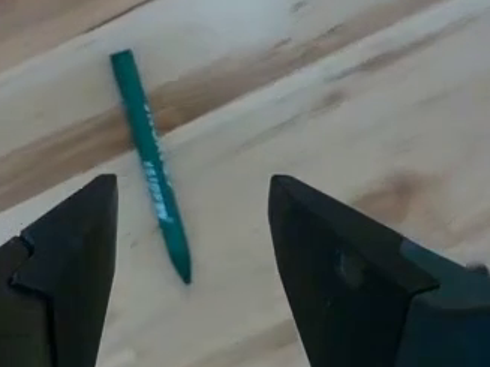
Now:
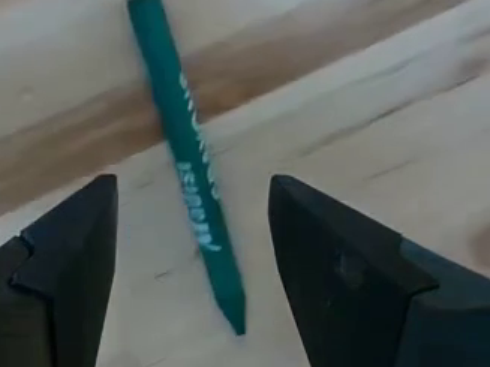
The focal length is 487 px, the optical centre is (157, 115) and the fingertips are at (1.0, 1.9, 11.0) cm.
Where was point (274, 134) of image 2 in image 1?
[206, 143]
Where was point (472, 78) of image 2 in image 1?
[335, 105]
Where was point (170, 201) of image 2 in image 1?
[138, 189]
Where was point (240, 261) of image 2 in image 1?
[187, 230]
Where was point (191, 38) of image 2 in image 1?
[151, 80]
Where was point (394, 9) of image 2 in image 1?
[281, 62]
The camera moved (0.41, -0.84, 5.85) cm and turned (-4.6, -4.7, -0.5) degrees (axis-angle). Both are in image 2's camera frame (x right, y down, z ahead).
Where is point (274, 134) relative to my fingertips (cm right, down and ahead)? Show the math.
In image 1: (206, 143)
Lens distortion: small
Corrected for the turn = (206, 143) rotated by (4.6, 4.7, 0.5) degrees = (247, 105)
Disparity in y = 105 - 134 = -29 px
Pixels from centre = 105 - 115 = -10 px
Depth = (focal length · move down - pixels from centre · move ahead) / disparity = (487 · (-0.84) - (-10) · 5.85) / (-29) = (-409.08 - (-58.5)) / (-29) = -350.58 / (-29) = 12.1 cm
Right of the camera = (x - centre x) · depth / focal length = (274 - 157) · 12.1 / 487 = 2.9 cm
Down from the camera = (y - centre y) · depth / focal length = (134 - 115) · 12.1 / 487 = 0.5 cm
Offset = (right, down, depth) - fingertips = (2.9, 0.5, 12.1) - (1.0, 1.9, 11.0) = (1.9, -1.4, 1.1) cm
If I closed now, would that point be between the fingertips? no
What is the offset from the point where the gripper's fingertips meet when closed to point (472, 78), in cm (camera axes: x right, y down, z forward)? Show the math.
In image 1: (335, 105)
Lens distortion: small
Corrected for the turn = (335, 105) rotated by (4.6, 4.7, 0.5) degrees = (383, 66)
Disparity in x = 383 - 472 = -89 px
Pixels from centre = 383 - 157 = 226 px
Depth = (focal length · move right - pixels from centre · move ahead) / disparity = (487 · 0.41 - 226 · 5.85) / (-89) = (199.67 - 1322.1) / (-89) = -1122.43 / (-89) = 12.6 cm
Right of the camera = (x - centre x) · depth / focal length = (472 - 157) · 12.6 / 487 = 8.1 cm
Down from the camera = (y - centre y) · depth / focal length = (78 - 115) · 12.6 / 487 = -1.0 cm
Offset = (right, down, depth) - fingertips = (8.1, -1.0, 12.6) - (1.0, 1.9, 11.0) = (7.1, -2.9, 1.6) cm
If I closed now, would that point be between the fingertips? no
